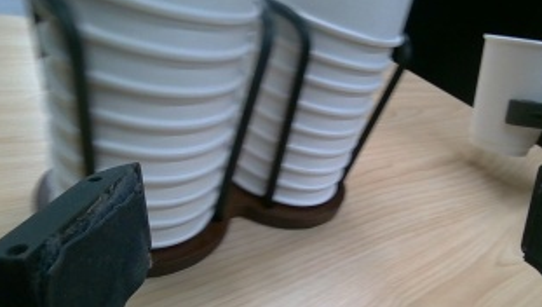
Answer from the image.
Q1. What depth does the camera see the spot at (192, 129) at?
A1. 0.164 m

Q2. Of the spot at (391, 129) and the spot at (121, 44), is the latter farther from the camera? Reply YES or NO.
A2. NO

Q3. Looking at this photo, what's the depth of the spot at (218, 304)?
A3. 0.189 m

Q4. How far does the spot at (312, 266) lie from the point of view of this shot?
A4. 0.226 m

Q5. How far away from the viewer does the spot at (267, 110) sit?
A5. 0.219 m

Q6. please estimate depth for the spot at (274, 142)
A6. 0.228 m

Q7. Distance, the spot at (192, 129) to the spot at (312, 266)?
A7. 0.116 m

